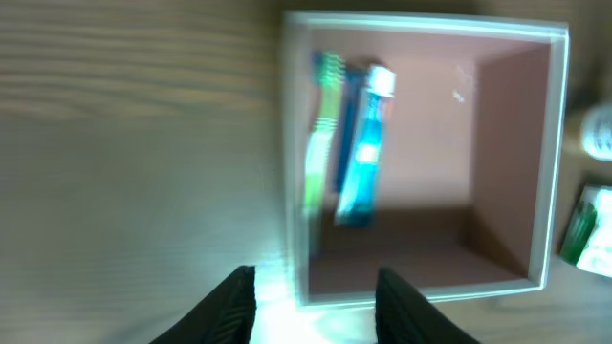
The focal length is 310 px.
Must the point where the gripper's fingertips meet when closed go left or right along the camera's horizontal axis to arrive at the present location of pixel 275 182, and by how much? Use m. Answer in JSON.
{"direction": "left", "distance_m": 0.028}

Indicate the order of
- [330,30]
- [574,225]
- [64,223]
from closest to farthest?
[330,30] → [64,223] → [574,225]

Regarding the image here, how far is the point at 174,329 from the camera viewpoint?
0.203ft

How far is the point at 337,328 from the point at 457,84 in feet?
0.88

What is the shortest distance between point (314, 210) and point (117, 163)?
17.5cm

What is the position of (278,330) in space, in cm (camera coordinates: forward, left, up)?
(30.5, 2.9, -15.6)

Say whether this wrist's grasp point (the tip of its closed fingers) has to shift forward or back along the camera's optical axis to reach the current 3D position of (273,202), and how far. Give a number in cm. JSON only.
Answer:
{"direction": "forward", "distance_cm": 19.2}

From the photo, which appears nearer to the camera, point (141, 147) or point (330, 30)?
point (330, 30)

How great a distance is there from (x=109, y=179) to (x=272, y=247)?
15.3 centimetres

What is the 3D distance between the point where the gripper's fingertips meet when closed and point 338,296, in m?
0.14

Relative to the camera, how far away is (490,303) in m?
0.34

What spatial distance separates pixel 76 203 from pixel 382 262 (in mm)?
268

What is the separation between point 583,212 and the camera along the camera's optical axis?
1.073 ft

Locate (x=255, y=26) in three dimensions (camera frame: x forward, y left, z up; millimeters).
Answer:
(264, 45, 125)

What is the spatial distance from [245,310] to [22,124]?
10.81 inches

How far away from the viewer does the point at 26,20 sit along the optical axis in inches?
9.33

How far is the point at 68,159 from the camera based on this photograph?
0.835ft

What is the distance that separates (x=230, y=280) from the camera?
83 millimetres

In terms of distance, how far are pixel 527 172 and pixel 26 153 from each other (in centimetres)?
40.0

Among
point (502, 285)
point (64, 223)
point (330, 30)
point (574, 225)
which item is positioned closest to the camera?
point (330, 30)

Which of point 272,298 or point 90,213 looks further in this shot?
point 272,298

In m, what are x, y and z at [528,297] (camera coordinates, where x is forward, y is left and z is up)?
(0.348, -0.250, -0.142)

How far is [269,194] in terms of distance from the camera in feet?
0.94

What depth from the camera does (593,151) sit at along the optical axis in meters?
0.30

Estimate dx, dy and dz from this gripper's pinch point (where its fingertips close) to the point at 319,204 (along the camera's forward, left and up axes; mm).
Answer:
(195, -12, 4)

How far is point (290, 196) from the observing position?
289 mm
